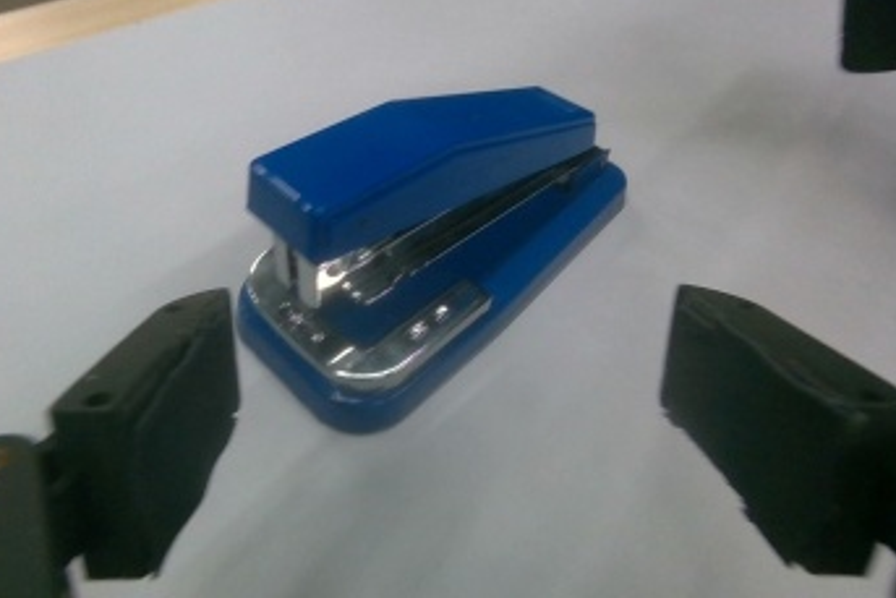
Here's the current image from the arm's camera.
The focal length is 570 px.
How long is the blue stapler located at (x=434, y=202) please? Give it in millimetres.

roughly 114 mm

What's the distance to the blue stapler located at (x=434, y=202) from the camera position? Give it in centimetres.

roughly 12.9 cm

